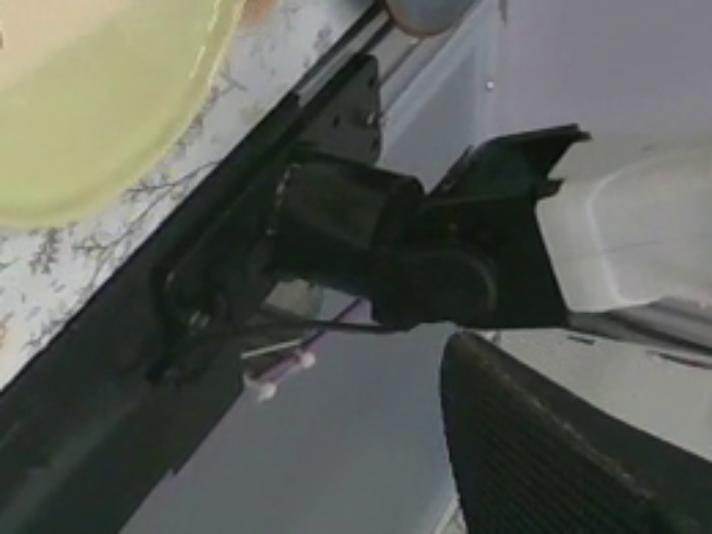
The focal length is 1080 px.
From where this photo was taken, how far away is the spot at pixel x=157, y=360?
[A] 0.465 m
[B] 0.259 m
[A]
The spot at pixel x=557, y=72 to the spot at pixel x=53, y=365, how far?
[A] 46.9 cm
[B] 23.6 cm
[A]
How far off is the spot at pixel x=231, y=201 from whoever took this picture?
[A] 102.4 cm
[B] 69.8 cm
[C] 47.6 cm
[C]
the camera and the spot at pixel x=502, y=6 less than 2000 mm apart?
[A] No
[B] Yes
[B]
